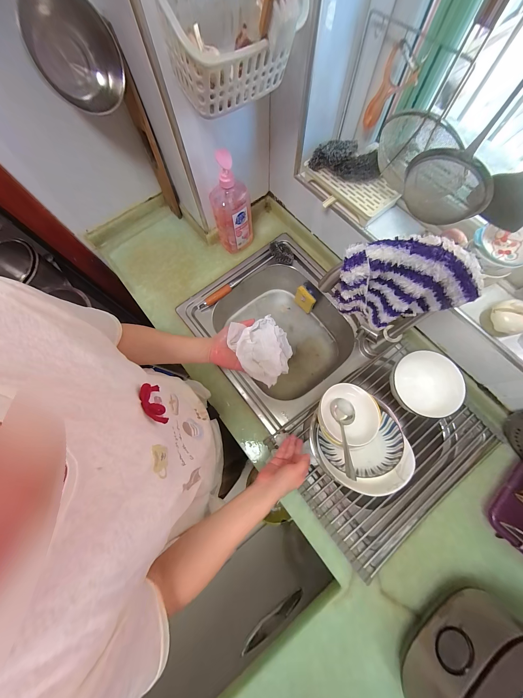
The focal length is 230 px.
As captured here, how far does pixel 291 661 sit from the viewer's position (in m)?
0.461

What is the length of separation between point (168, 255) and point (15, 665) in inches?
31.83

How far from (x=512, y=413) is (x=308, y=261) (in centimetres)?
63.5

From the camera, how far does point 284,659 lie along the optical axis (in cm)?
46.3

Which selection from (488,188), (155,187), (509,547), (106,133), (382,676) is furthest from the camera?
(155,187)

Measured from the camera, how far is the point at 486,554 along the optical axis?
503 mm

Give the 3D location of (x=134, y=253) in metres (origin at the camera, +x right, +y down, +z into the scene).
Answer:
(-0.416, -0.315, 0.766)

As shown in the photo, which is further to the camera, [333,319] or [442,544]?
[333,319]

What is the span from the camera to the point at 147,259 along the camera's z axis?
755 millimetres

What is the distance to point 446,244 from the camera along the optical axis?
0.279 meters

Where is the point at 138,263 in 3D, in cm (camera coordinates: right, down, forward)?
(-39.3, -27.3, 74.4)

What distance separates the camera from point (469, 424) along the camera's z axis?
0.582 m

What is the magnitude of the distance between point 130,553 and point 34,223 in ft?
2.759

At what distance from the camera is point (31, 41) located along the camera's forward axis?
408mm

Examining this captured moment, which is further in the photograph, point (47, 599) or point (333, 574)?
point (333, 574)

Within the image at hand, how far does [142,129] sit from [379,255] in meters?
0.661

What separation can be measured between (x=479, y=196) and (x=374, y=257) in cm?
24.0

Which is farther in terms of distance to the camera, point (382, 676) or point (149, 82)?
point (149, 82)

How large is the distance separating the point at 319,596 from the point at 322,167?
0.973m

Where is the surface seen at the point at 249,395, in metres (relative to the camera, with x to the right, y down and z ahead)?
(-0.032, 0.124, 0.624)

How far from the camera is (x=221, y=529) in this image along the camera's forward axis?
380 millimetres

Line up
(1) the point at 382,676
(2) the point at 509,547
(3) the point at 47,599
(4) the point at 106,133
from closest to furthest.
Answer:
(3) the point at 47,599 < (1) the point at 382,676 < (2) the point at 509,547 < (4) the point at 106,133

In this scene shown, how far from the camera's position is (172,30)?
0.306 m
